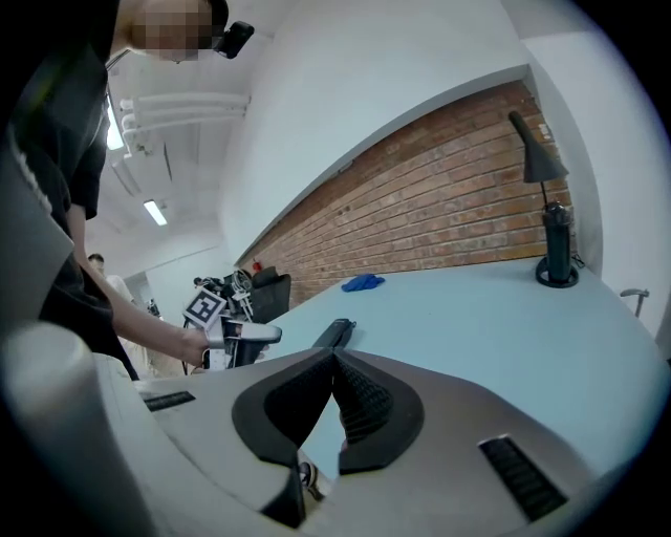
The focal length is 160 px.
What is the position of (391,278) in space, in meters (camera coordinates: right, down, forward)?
(0.286, 0.059, 0.791)

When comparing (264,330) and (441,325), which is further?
(441,325)

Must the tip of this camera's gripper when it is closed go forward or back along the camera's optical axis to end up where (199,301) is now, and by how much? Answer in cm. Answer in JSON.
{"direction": "forward", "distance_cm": 12.8}

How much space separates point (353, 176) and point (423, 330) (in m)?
0.849

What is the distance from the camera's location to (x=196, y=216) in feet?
10.126

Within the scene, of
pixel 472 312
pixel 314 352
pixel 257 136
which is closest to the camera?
pixel 314 352

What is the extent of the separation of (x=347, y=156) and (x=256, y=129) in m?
1.199

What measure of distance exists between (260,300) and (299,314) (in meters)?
1.020

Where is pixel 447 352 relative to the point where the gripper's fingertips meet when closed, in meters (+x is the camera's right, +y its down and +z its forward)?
(0.225, 0.116, 0.146)

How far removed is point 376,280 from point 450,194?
0.507m

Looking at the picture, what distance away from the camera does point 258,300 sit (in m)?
1.548

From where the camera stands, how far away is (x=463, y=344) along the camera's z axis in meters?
0.249

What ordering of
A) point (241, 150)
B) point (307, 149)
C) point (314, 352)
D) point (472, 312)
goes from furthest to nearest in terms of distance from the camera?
point (241, 150)
point (307, 149)
point (472, 312)
point (314, 352)

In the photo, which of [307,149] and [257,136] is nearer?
[307,149]

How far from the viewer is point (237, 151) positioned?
155.5cm

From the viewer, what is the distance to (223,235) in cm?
360.9

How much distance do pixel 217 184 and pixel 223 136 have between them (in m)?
1.273

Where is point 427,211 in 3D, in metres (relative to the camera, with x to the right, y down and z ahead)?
(0.416, -0.254, 0.644)

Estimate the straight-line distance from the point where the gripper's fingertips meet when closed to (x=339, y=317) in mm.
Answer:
490

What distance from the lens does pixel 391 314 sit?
47.4 centimetres

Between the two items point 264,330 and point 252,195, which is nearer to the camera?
point 264,330

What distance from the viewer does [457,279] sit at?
507mm

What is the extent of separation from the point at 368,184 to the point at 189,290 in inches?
168.34

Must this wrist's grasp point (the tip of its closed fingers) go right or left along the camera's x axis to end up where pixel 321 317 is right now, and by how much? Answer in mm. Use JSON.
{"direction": "left", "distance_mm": 53}

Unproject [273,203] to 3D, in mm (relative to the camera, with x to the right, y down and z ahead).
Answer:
(-555, -557, 1292)

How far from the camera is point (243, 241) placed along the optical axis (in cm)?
228.5

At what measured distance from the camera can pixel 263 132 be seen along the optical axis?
1077mm
